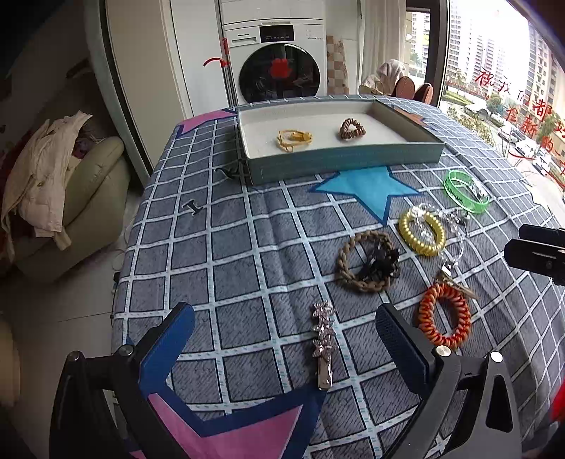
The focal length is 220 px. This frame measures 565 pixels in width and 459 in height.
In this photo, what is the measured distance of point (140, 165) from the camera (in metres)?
0.929

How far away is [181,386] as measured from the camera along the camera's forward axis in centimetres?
11.7

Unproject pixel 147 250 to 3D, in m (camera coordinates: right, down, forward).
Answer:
(-0.142, 0.009, 0.194)

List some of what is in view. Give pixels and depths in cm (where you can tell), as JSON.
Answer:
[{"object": "yellow bracelet", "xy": [293, 137]}, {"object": "green bangle", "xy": [465, 192]}, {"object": "shallow tray", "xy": [346, 159], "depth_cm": 23.4}, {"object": "orange coil tie", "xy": [444, 319]}, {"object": "yellow coil tie", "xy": [422, 233]}, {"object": "black clip", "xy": [382, 265], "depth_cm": 15.0}]

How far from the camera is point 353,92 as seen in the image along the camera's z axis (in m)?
1.260

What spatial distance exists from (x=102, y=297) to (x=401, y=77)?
1823 millimetres

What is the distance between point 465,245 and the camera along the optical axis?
6.60 inches

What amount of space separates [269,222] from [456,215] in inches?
8.33

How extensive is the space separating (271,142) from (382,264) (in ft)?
0.787

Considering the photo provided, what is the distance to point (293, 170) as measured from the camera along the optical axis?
23.3 centimetres

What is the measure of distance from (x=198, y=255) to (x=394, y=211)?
19.5cm

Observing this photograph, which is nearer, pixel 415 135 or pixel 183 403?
pixel 183 403

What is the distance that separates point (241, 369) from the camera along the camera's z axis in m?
0.126

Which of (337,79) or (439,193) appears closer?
(439,193)

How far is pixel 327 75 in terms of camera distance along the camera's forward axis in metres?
1.112

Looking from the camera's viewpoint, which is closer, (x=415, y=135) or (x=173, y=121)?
(x=415, y=135)

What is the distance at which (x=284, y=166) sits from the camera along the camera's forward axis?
0.741 feet

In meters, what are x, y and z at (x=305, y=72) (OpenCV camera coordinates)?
(0.122, -1.022, 1.021)
